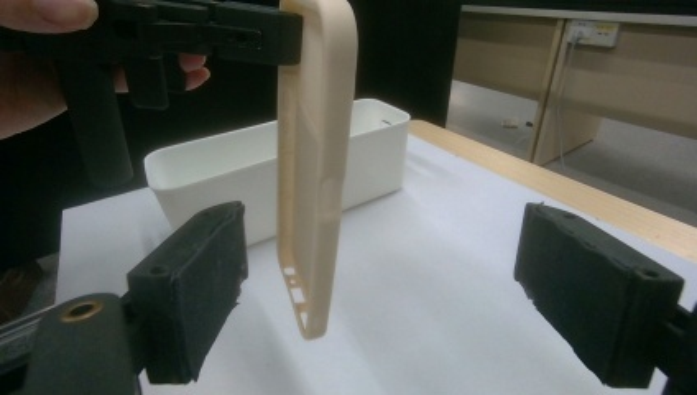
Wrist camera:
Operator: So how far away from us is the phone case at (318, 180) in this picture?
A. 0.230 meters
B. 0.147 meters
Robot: B
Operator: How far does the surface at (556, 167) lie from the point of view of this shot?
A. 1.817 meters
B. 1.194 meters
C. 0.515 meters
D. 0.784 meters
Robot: A
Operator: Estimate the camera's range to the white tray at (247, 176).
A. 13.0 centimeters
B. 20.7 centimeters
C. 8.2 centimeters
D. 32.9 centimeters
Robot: D
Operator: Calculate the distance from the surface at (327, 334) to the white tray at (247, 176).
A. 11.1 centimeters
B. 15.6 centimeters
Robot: B
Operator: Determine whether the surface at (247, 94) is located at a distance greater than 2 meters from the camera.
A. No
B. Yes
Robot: A
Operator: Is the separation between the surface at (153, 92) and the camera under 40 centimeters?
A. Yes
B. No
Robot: A
